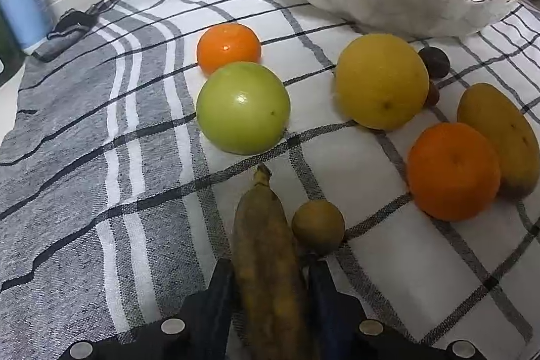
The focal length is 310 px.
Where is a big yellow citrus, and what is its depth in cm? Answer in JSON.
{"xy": [381, 79], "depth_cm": 14.1}
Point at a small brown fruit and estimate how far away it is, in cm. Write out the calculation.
Position in the image: (318, 225)
Opposite edges: (303, 204), (336, 249)
Size in pixels = sqrt((336 - 303)^2 + (249 - 204)^2) = 56 px
Real size ≈ 2.4 cm
Depth = focal length * real size / size in pixels = 310 * 2.4 / 56 = 13.3 cm
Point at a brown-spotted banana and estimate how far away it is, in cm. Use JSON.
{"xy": [272, 291], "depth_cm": 10.1}
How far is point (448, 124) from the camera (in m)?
0.13
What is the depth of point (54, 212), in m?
0.15
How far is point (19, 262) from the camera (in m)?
0.14
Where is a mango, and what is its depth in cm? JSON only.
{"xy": [500, 137], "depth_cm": 13.4}
